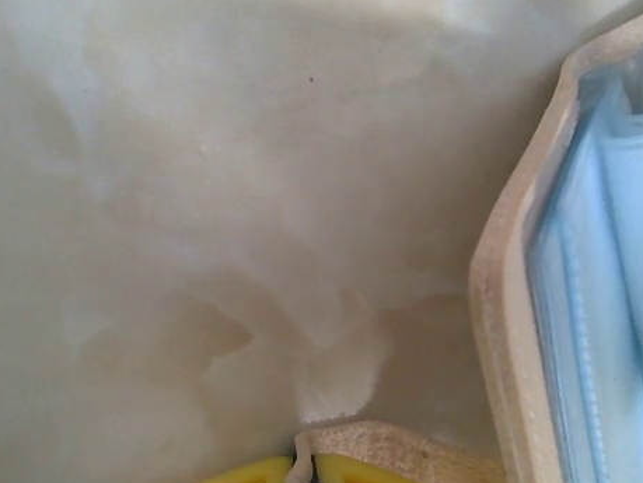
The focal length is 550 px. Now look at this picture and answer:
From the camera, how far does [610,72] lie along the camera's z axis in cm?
10.0

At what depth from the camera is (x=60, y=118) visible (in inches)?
2.49

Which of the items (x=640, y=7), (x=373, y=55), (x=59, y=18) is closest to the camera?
(x=59, y=18)

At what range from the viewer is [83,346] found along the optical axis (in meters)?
0.068

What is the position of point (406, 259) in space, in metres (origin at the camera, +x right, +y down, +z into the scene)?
(0.014, 0.003, 0.091)

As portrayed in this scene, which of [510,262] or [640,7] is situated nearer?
[510,262]

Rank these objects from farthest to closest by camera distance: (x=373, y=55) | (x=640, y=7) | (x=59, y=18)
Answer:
1. (x=640, y=7)
2. (x=373, y=55)
3. (x=59, y=18)

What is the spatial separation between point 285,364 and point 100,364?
27 millimetres

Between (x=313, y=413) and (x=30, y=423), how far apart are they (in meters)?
0.041

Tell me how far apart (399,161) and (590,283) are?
0.118ft

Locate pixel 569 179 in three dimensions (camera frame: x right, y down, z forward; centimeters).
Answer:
(3.8, -0.9, 8.7)

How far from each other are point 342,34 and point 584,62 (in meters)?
0.049

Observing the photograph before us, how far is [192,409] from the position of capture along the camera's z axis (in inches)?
3.01

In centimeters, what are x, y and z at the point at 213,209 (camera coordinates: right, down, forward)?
(-1.4, -0.4, 7.4)

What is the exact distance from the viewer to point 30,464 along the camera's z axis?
0.067 metres

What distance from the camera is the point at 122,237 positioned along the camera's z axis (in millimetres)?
69

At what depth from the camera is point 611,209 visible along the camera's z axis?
0.093 m

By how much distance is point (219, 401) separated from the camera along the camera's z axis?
0.078 m

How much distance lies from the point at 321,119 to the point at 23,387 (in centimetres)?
5.3

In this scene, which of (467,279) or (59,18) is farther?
(467,279)

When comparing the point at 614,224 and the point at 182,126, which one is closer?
the point at 182,126

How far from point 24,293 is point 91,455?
0.078ft

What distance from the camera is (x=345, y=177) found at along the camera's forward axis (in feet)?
0.273
